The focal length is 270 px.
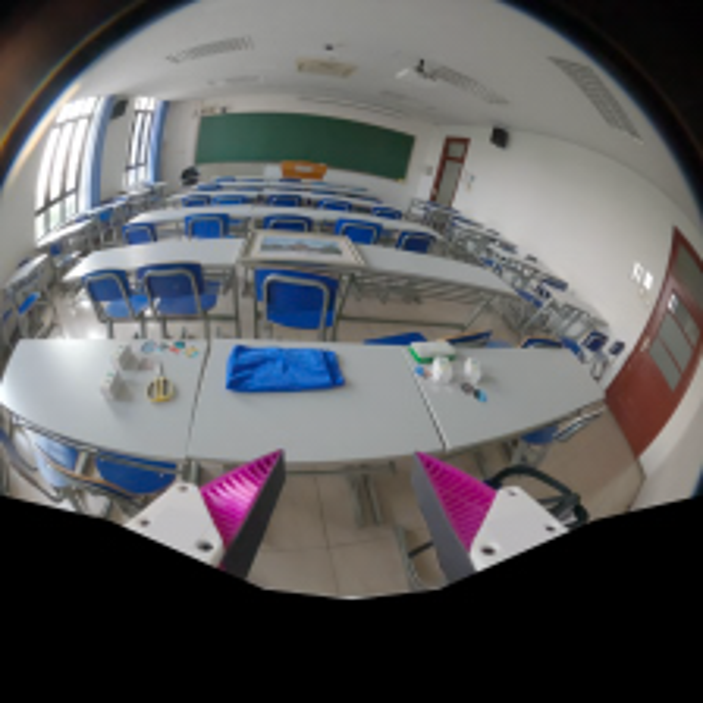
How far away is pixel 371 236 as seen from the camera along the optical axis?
7.182ft

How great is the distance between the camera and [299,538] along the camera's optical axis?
1.004 meters

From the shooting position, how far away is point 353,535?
3.484 feet

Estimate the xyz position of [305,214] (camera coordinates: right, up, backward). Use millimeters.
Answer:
(-387, 1145, -2103)

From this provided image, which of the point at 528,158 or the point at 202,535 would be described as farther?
the point at 528,158

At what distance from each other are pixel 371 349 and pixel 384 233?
5.979ft

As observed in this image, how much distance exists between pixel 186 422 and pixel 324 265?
1014 mm

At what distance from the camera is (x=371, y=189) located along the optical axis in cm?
658.3

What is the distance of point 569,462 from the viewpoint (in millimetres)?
1547

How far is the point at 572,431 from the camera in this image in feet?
2.996

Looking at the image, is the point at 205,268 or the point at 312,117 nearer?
the point at 205,268

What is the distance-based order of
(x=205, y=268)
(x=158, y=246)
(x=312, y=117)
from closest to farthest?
(x=205, y=268)
(x=158, y=246)
(x=312, y=117)

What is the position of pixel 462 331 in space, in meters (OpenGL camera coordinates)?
(0.997, 0.175, -2.328)

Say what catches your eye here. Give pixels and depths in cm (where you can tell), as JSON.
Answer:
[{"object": "blue towel", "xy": [284, 371], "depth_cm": 70.0}, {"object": "green chalkboard", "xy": [305, 139], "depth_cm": 516.9}, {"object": "long white table", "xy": [346, 415], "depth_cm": 65.5}, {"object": "red-brown door", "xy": [660, 362]}]

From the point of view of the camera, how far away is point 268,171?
5.315m

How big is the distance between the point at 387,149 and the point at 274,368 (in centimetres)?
749.4

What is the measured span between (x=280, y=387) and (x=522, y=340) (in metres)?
3.250

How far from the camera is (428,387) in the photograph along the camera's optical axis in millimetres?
790
